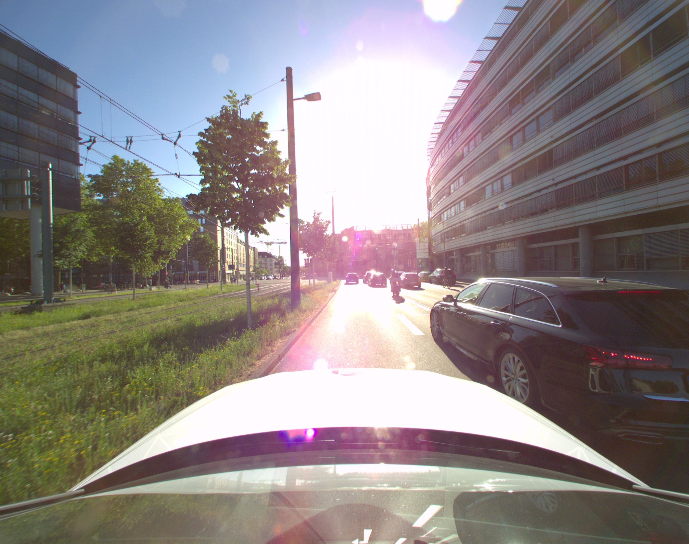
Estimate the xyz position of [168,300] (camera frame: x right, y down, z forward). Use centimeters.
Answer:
(-1237, 203, 1767)

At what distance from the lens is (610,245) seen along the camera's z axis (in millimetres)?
17353

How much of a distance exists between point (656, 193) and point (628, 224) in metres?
2.97

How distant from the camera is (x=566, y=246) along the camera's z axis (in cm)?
2053

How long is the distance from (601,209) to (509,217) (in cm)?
848

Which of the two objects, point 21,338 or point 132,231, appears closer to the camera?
point 21,338

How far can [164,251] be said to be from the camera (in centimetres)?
3647

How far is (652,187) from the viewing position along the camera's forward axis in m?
13.9

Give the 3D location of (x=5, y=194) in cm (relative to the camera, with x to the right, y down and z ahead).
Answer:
(-1796, -390, 1346)

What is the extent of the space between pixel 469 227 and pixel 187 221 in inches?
1819

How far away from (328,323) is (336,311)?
2397 mm

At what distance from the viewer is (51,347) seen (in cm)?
646

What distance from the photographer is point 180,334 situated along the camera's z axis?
263 inches

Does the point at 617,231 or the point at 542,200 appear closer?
the point at 617,231

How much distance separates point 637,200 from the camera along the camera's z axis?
47.6ft

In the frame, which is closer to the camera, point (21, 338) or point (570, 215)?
point (21, 338)

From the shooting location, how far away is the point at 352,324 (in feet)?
24.7

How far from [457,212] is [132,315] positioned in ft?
120

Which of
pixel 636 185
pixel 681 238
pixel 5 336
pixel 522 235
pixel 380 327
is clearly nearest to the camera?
pixel 380 327

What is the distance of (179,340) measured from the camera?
502 cm

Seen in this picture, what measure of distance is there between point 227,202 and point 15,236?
182 ft

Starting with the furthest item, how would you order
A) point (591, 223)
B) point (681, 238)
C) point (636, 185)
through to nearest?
point (591, 223)
point (636, 185)
point (681, 238)

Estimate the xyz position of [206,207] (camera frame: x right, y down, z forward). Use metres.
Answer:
(-3.40, -1.50, 6.16)
